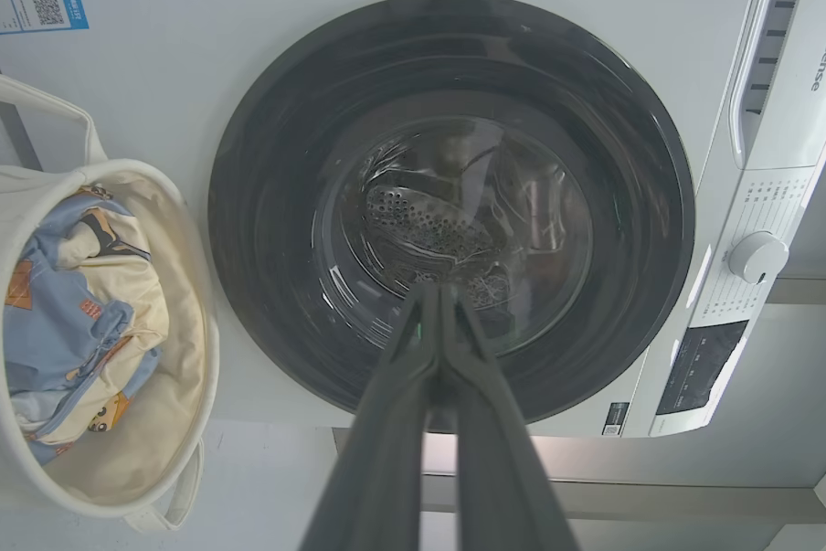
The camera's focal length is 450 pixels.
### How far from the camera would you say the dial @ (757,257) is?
approximately 48.6 centimeters

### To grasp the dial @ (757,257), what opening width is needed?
approximately 5.9 centimeters

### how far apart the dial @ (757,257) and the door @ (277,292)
approximately 52.6 centimeters

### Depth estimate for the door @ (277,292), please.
approximately 49.3 centimeters

